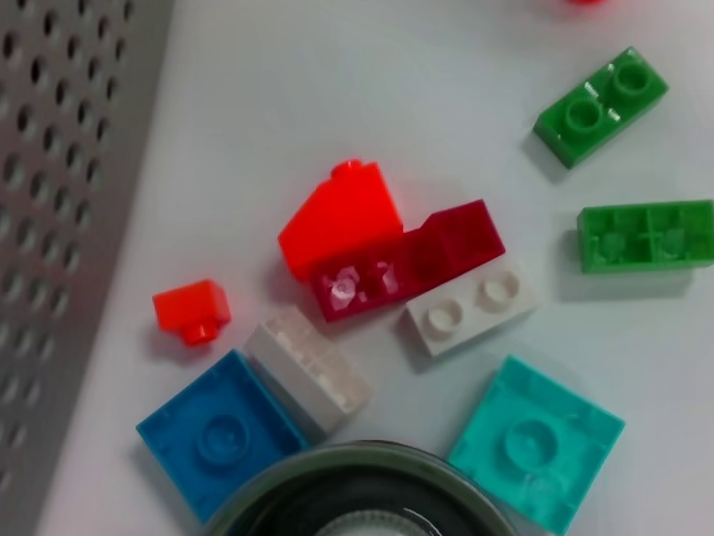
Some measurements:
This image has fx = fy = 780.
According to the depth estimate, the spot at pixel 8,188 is fifteen centimetres from the camera.
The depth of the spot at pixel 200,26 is twenty-three centimetres.
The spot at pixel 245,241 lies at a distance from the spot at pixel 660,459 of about twelve centimetres.
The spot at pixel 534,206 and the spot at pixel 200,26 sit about eleven centimetres from each other.
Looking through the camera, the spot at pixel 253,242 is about twenty-one centimetres away.
